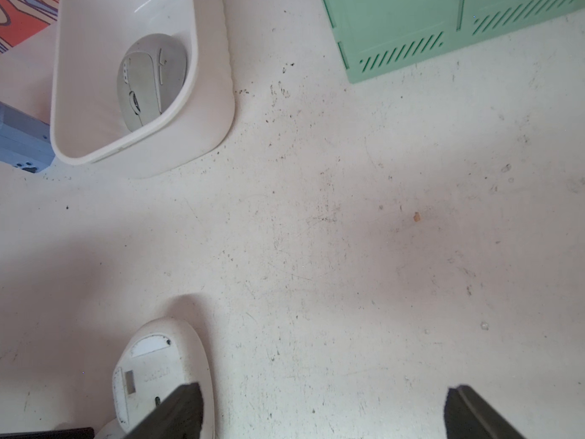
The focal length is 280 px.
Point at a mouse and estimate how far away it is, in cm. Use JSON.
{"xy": [152, 71], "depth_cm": 27.0}
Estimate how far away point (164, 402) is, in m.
0.083
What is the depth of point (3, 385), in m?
0.303
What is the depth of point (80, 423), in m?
0.264
